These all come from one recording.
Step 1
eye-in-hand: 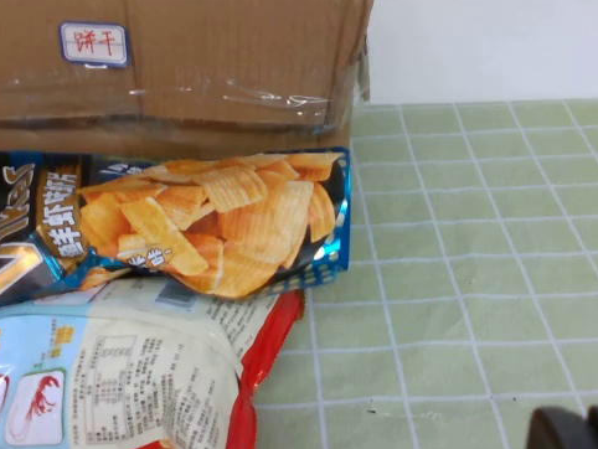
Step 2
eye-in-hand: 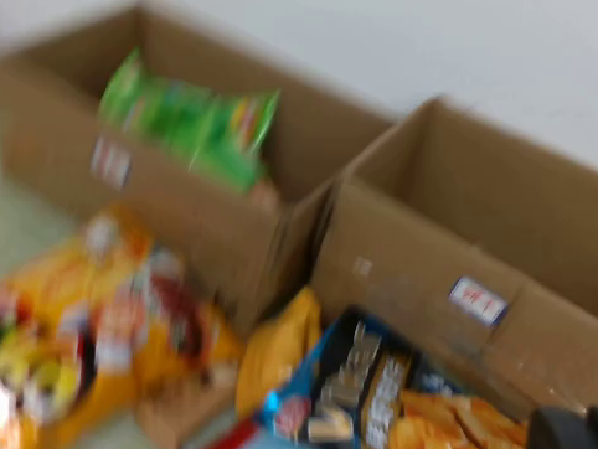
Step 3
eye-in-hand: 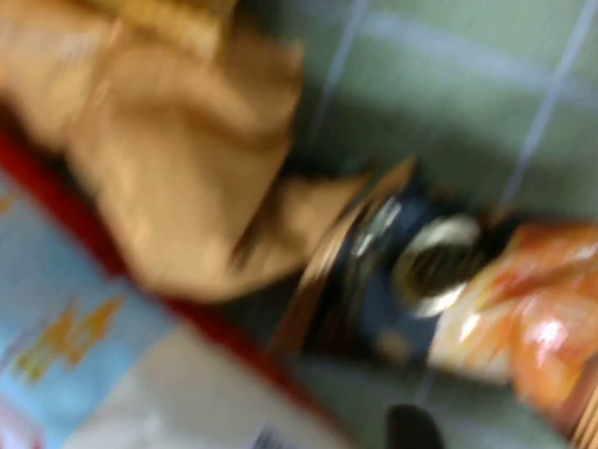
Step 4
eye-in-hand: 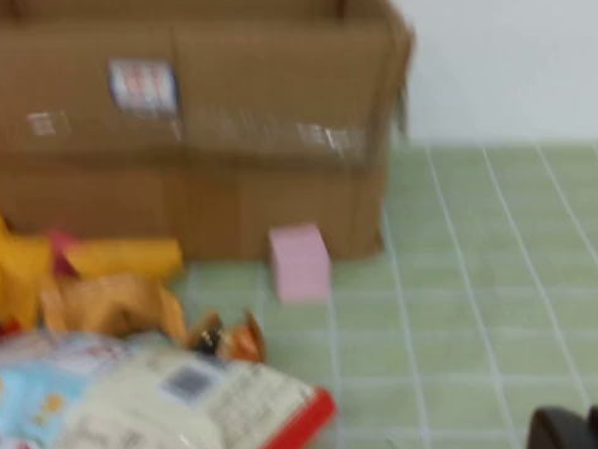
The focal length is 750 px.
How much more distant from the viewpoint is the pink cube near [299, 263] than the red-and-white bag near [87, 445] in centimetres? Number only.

16.4

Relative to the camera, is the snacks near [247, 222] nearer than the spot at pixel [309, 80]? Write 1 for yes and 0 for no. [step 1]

1

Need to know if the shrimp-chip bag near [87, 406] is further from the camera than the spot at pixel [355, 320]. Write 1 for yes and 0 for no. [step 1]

0

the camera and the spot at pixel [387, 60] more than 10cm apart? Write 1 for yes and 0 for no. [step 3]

1

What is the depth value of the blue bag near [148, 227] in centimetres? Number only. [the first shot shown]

38.4

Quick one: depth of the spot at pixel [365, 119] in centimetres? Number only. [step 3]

19.5

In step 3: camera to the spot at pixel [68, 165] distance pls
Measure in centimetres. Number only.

20.0

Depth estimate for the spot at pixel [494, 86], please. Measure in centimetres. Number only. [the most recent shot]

67.4

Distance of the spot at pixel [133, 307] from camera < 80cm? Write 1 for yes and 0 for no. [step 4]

1

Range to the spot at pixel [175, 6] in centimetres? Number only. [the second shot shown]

81.5

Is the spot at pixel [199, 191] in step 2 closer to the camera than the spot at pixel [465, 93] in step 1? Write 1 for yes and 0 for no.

1

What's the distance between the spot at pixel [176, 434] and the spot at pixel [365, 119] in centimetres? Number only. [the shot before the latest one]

9.1

